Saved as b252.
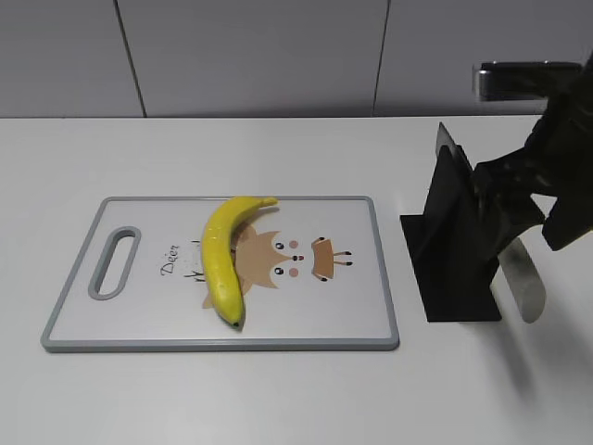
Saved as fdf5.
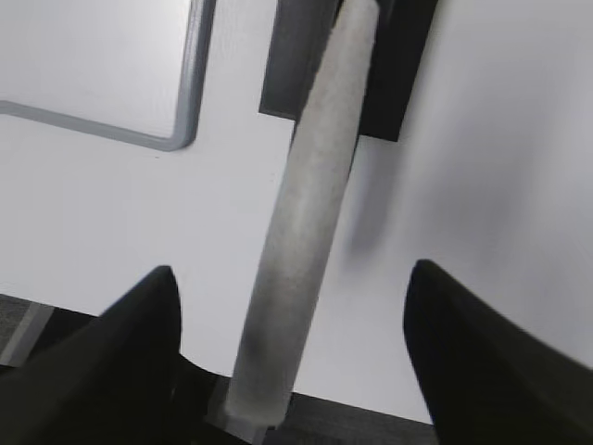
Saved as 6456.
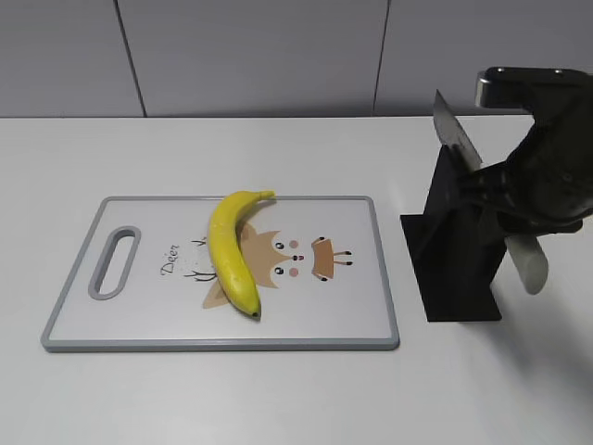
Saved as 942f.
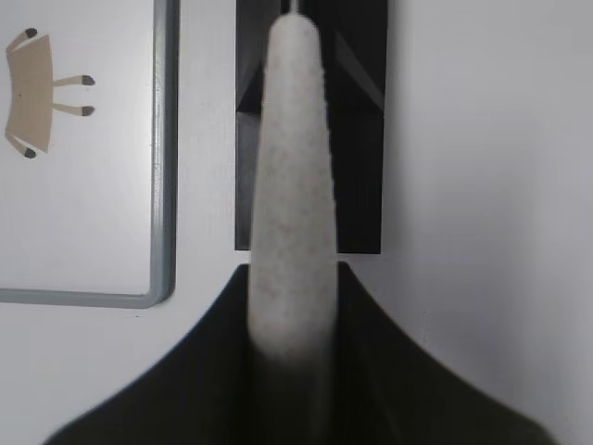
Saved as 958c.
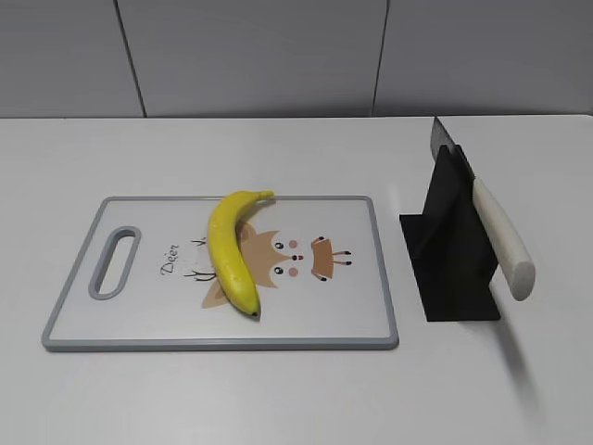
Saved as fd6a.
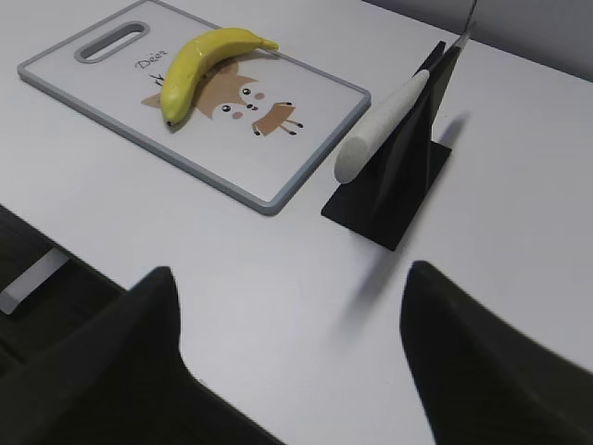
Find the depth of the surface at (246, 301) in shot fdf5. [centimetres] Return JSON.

{"result_cm": 29.4}

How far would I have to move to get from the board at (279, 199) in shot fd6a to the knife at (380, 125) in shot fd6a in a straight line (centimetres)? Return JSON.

{"result_cm": 15.7}

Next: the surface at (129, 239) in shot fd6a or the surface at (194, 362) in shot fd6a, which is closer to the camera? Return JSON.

{"result": "surface at (194, 362) in shot fd6a"}

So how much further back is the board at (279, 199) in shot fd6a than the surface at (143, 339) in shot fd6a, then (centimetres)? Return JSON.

{"result_cm": 33.9}

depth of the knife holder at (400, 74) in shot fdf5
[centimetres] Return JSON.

{"result_cm": 23.4}

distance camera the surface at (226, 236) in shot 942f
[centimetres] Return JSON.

{"result_cm": 24.8}

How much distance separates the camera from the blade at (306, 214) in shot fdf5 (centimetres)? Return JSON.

{"result_cm": 11.6}

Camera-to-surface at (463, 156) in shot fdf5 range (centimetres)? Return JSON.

{"result_cm": 24.8}

